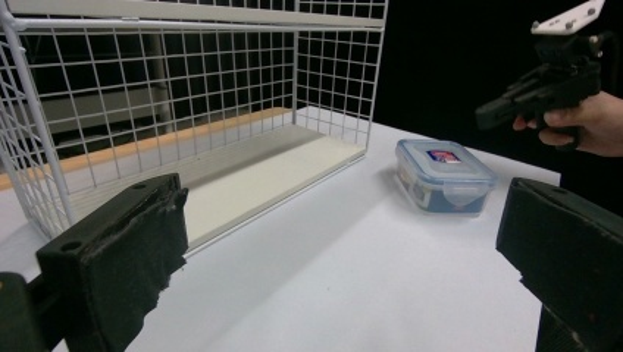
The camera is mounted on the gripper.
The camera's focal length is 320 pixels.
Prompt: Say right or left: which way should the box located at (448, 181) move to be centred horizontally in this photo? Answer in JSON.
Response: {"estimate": "left"}

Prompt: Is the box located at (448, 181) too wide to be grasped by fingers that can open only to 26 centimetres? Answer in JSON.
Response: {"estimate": false}

